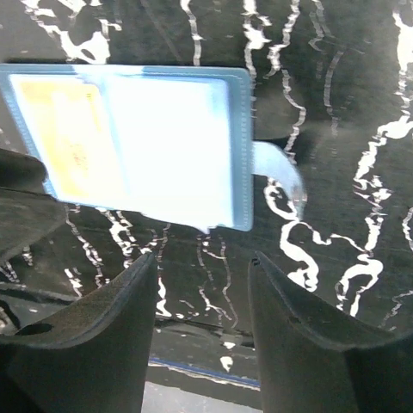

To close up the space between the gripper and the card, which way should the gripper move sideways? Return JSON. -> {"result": "left"}
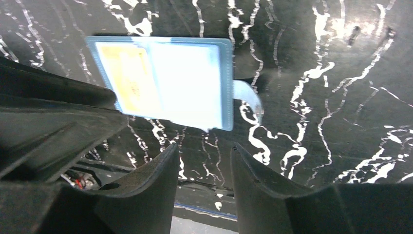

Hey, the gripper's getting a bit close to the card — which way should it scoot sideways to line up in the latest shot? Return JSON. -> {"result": "left"}
